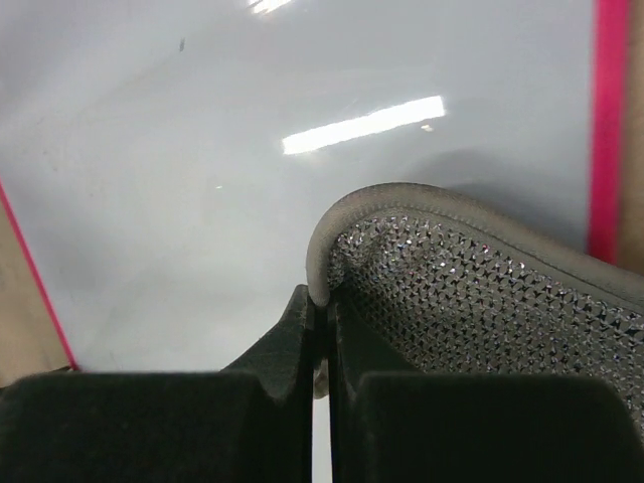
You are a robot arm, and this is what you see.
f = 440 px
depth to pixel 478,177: 11.9 centimetres.
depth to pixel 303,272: 16.3 centimetres.
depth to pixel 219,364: 21.1 centimetres.
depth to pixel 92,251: 23.2 centimetres.
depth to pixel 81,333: 27.4 centimetres.
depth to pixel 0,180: 25.5 centimetres.
